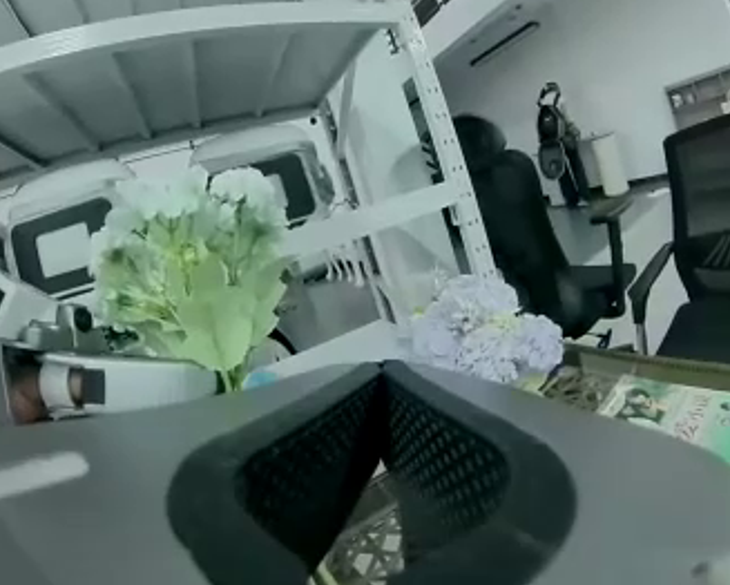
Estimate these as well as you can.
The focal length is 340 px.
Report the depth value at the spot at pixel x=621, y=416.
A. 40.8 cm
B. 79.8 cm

A. 40.8 cm

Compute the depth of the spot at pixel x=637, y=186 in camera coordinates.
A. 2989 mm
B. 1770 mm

A. 2989 mm

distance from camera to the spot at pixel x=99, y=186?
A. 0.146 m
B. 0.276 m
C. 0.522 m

C. 0.522 m

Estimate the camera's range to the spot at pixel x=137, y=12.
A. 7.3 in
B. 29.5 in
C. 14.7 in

B. 29.5 in

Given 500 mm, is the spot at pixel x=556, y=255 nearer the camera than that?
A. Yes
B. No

B. No

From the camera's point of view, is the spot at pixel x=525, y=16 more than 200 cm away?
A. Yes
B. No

A. Yes

